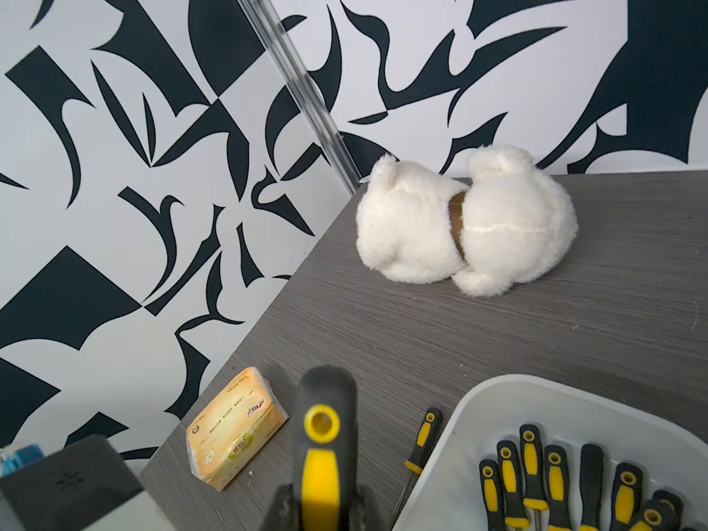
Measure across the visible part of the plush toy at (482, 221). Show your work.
Real size ≈ 22.4 cm
Opposite edges: (357, 231), (574, 214)
Size in the image = √((574 − 357)² + (231 − 214)²) = 218 px
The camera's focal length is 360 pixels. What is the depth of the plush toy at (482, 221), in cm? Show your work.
Depth = focal length × real size / size in the image = 360 × 22.4 / 218 = 37.0 cm
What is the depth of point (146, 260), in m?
0.591
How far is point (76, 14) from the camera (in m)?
0.475
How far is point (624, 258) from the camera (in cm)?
36.6
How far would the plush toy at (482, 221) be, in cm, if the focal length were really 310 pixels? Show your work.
Depth = focal length × real size / size in the image = 310 × 22.4 / 218 = 31.9 cm
